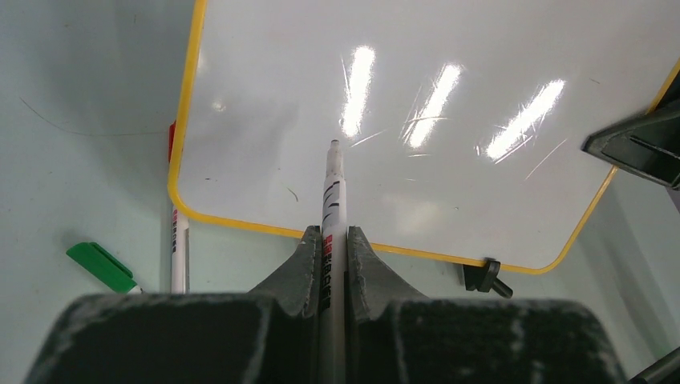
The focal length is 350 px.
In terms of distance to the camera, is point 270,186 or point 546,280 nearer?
point 270,186

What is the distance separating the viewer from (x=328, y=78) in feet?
0.71

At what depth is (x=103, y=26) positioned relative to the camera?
0.880 feet

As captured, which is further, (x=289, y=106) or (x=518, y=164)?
(x=518, y=164)

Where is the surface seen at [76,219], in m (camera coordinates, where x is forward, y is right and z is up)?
(0.214, -0.167, -0.017)

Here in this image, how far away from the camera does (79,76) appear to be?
246mm

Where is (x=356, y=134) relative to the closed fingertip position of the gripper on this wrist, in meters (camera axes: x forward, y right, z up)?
(0.085, 0.012, 0.059)

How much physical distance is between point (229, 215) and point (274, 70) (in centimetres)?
10.0

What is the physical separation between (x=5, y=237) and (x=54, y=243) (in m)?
0.02

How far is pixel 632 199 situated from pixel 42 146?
2.385 feet

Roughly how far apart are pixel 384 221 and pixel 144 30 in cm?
25.1

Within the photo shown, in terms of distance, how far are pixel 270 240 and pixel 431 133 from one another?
0.14 m

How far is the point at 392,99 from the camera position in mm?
231

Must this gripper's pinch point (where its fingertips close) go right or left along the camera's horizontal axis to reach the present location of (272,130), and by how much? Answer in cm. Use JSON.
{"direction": "left", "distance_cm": 4.3}

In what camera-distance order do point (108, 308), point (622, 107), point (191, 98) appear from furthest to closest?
point (622, 107)
point (191, 98)
point (108, 308)

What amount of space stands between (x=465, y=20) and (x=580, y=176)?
177 mm

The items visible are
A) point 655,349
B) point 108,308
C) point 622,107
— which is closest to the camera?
point 108,308

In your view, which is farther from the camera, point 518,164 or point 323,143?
point 518,164

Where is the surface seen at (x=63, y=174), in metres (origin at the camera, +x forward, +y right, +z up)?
(0.220, -0.180, 0.011)

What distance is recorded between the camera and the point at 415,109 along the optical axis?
0.777ft

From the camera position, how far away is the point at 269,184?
0.23 meters

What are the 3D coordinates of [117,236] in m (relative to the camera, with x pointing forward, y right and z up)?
(0.221, -0.145, -0.028)

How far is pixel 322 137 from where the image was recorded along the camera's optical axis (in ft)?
0.75

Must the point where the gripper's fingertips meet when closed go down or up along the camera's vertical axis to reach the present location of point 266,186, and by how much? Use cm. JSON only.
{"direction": "up", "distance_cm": 2.3}

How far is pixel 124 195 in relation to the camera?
0.23 meters

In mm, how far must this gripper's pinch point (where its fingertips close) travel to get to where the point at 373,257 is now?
45

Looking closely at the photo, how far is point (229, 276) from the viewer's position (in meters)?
0.24
